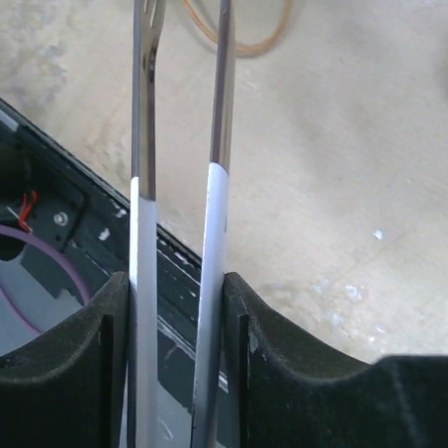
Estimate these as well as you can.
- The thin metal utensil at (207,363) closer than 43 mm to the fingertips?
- Yes.
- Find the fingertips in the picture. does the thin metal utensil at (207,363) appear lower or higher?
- Lower.
